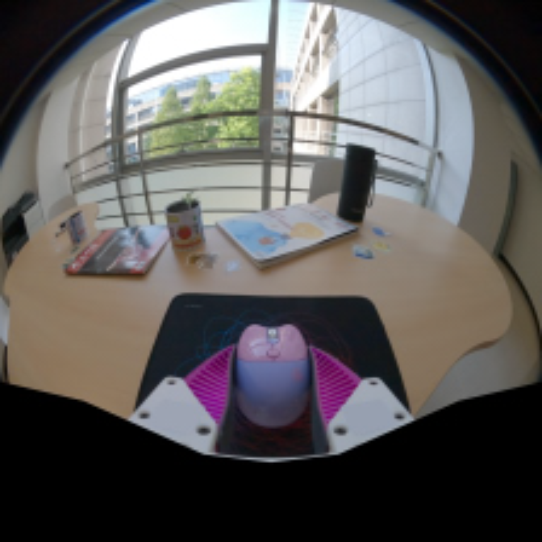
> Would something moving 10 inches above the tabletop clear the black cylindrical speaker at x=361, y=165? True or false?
true
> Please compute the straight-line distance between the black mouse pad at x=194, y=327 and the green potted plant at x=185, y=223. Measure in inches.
8.1
